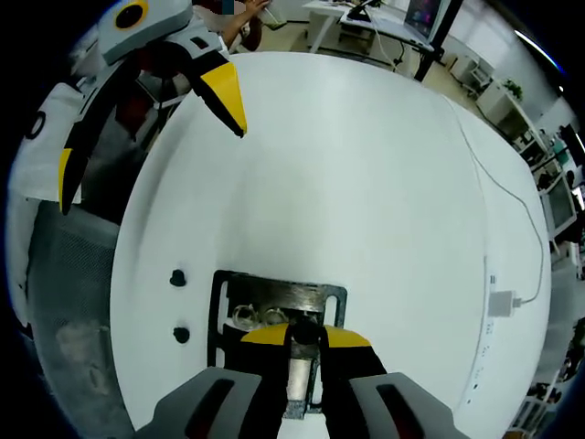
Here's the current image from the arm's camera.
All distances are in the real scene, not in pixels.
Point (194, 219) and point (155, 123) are 60in apart.
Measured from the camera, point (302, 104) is 10in away.
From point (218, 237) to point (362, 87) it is 14in.
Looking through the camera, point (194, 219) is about 8in away.
